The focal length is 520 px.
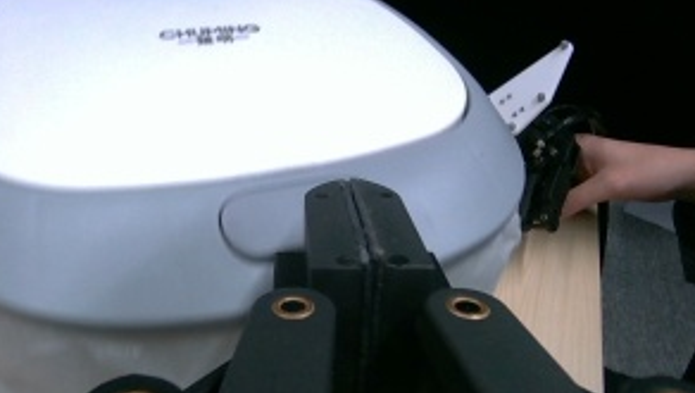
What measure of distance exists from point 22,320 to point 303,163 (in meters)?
0.072

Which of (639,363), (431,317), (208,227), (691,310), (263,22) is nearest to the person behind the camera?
(431,317)

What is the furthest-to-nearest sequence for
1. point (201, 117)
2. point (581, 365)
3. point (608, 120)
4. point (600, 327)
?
point (608, 120) > point (600, 327) > point (581, 365) > point (201, 117)

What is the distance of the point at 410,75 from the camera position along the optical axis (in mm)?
181

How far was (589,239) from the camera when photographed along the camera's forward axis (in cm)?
52.1

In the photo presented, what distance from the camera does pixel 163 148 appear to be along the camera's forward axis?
134 mm

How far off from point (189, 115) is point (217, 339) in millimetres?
79

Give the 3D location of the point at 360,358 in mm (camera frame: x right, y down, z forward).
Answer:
(2, 26, 84)

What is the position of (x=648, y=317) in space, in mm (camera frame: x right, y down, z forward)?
(728, 295, 1323)

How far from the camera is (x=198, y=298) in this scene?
3.72 inches

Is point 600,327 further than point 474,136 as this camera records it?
Yes

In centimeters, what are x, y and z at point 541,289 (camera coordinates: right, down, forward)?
(16.7, 8.0, 46.4)

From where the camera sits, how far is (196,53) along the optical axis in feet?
0.561

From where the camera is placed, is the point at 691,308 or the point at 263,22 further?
the point at 691,308

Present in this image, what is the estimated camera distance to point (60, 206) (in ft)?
0.379

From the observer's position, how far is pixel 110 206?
0.118m

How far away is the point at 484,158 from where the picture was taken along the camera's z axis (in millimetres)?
158

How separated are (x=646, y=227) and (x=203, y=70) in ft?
5.564

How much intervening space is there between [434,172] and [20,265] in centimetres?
10.7

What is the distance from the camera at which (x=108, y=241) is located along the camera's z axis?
11.3 centimetres

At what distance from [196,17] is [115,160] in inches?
3.35

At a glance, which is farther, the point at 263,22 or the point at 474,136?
the point at 263,22
